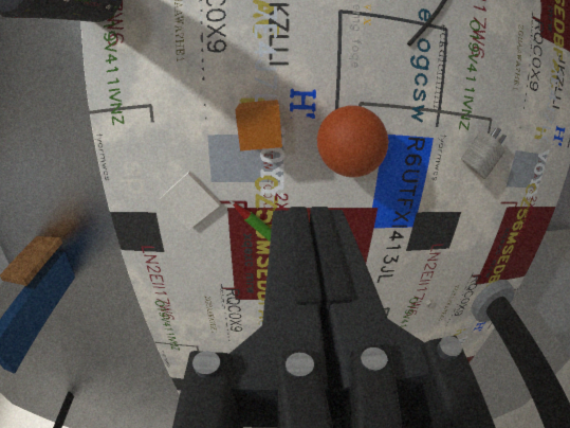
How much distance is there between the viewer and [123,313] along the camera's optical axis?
4.967ft

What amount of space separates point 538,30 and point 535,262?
1.696m

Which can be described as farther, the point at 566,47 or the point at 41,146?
the point at 41,146

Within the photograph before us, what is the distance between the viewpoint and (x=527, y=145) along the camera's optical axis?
1.015 feet

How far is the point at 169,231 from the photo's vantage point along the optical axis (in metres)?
0.346

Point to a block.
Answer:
[258, 125]

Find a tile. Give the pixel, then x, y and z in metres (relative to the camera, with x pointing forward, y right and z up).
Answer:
(189,200), at (0.319, -0.104, 0.014)

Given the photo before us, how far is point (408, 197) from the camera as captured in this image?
33.9 cm

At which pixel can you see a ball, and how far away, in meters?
(352, 141), 0.237 meters

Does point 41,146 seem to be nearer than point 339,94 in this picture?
No

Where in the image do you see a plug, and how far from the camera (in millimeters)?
(484, 153), 279 millimeters

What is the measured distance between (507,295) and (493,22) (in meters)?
0.432

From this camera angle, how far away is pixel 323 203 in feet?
1.107

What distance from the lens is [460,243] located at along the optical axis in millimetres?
380

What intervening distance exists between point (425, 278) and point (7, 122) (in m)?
1.654

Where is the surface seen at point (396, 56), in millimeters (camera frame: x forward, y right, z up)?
(259, 113, 155)

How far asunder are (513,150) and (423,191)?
0.148m

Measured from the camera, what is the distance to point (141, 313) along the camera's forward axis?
59.48 inches

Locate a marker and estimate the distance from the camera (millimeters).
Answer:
(253, 220), 331 millimeters

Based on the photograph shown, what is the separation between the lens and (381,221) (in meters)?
0.354

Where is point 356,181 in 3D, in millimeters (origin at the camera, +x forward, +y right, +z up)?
(326, 80, 35)
